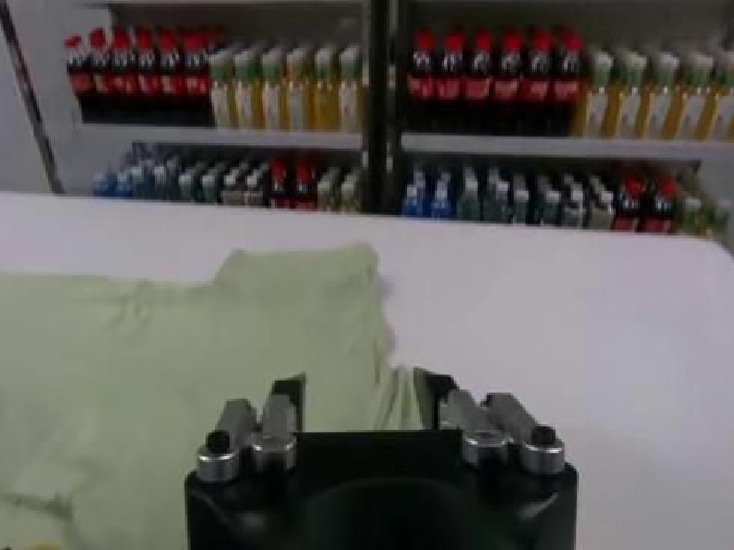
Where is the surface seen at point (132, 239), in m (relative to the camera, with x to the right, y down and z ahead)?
(-0.303, -0.045, 0.625)

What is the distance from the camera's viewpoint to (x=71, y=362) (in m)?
0.436

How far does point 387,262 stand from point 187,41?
111.0cm

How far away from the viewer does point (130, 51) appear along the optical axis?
53.60 inches

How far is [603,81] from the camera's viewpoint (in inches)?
48.91

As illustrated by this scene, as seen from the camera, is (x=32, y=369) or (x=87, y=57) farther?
(x=87, y=57)

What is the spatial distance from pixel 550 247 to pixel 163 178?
125.3 centimetres

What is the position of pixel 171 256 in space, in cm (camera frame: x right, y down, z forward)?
(-23.7, -2.2, 58.8)

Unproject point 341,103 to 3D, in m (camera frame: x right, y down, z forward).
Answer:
(-0.070, -0.464, 1.344)

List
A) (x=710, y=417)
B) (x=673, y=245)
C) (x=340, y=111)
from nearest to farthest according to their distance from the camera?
(x=710, y=417)
(x=673, y=245)
(x=340, y=111)

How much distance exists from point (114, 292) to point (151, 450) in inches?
9.00

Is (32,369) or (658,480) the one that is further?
(32,369)

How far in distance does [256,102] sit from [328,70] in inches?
8.65

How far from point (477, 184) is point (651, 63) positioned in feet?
1.655

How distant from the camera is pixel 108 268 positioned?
56.7 centimetres

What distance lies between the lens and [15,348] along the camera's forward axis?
44.9cm

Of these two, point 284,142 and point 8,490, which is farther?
point 284,142

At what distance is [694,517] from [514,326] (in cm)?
21.1

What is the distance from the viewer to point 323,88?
134.4cm

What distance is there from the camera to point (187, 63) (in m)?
1.351

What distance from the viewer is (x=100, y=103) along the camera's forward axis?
1435 mm

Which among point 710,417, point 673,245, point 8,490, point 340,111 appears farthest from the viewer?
point 340,111

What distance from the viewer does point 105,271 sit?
56.1 centimetres
